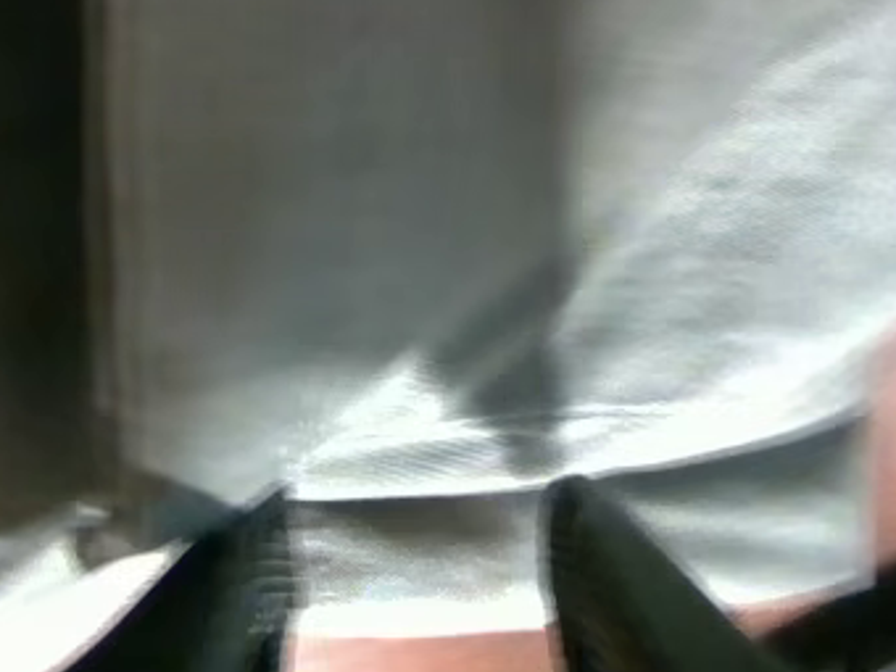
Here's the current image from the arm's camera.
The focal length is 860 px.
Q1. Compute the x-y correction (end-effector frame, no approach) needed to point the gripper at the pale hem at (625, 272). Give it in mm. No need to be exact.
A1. Right 33 mm / up 6 mm

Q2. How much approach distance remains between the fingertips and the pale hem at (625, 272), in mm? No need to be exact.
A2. 46 mm

